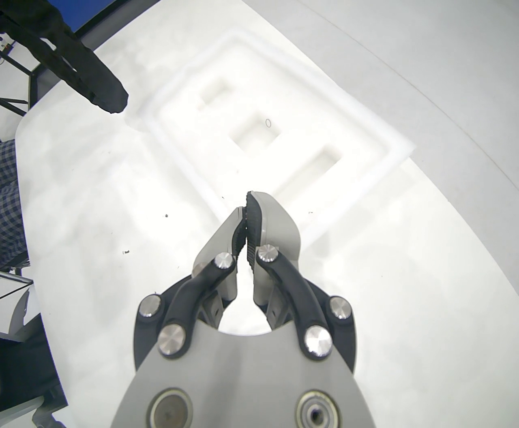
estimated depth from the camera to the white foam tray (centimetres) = 25.0
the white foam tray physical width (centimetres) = 21.0
